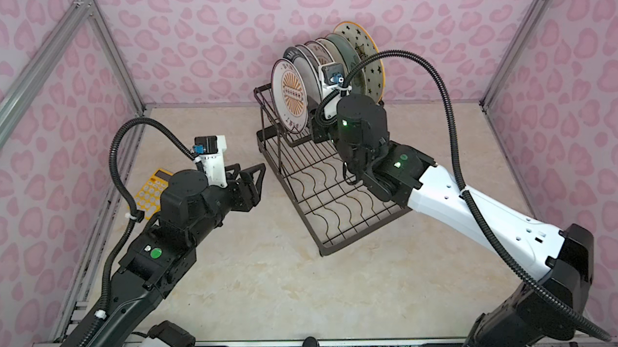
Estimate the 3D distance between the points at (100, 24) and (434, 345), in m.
1.138
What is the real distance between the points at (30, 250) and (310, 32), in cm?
87.1
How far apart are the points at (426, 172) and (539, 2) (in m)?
0.755
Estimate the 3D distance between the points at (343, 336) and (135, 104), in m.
0.949
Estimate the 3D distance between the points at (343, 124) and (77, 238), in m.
0.803
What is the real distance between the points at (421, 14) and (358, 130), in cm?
65.1
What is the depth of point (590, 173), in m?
0.850
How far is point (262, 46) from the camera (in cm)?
109.4
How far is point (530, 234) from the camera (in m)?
0.448
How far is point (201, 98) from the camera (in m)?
1.252
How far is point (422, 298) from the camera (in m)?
0.839
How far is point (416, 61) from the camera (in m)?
0.529
